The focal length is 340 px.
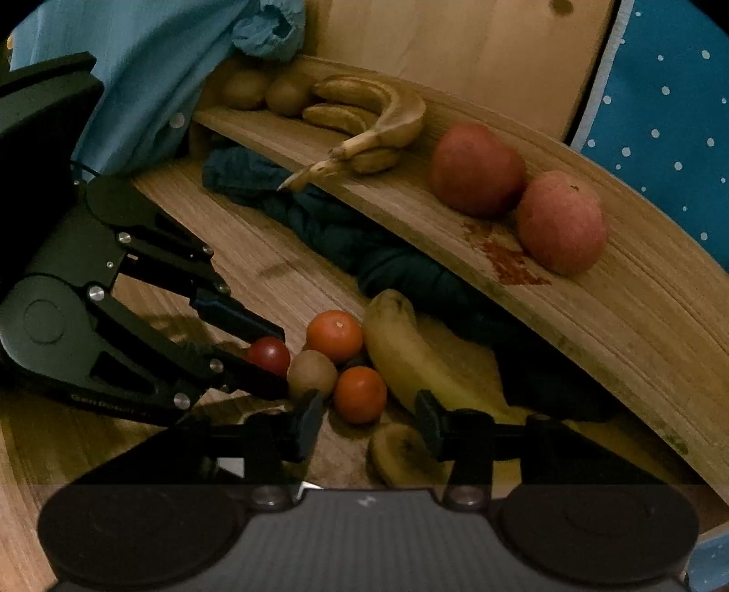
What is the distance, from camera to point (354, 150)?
0.672 ft

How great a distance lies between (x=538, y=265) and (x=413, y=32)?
24.8 cm

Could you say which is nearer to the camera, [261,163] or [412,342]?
[412,342]

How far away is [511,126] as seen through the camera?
0.211 metres

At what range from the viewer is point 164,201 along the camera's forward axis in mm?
286

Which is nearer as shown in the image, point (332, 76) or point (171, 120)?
point (332, 76)

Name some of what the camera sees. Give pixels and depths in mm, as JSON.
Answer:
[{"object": "light blue garment", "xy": [160, 68], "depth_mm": 237}]

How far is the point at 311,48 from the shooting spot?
0.306 meters

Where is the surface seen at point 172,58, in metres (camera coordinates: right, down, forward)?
(-0.212, -0.280, 0.239)

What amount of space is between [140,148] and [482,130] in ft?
1.182

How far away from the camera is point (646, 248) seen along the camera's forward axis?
182 millimetres

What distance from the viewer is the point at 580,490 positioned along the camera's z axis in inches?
1.85

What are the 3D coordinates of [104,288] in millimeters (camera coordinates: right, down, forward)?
(-107, -11, 107)

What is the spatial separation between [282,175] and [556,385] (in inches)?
9.94

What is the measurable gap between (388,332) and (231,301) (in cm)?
8.9

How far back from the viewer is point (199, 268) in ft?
0.536

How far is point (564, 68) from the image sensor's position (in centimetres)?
16.6

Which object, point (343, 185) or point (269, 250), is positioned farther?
point (269, 250)
